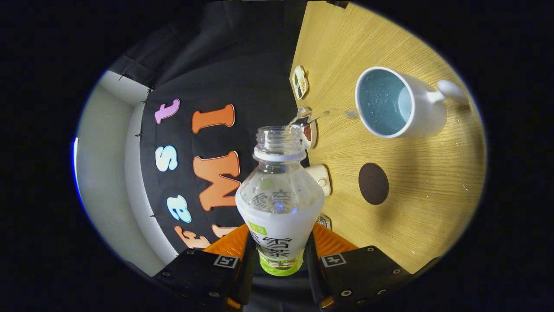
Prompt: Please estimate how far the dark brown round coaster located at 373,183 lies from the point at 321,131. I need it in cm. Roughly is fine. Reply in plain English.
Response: It comes to 30 cm.

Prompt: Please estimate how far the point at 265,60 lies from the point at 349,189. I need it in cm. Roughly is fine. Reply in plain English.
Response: It comes to 111 cm.

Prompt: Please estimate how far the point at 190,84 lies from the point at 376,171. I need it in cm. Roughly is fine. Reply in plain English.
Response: It comes to 132 cm.

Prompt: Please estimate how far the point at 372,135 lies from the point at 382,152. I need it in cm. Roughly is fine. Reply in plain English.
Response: It comes to 5 cm.

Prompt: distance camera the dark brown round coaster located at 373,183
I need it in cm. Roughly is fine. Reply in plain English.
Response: The depth is 27 cm.

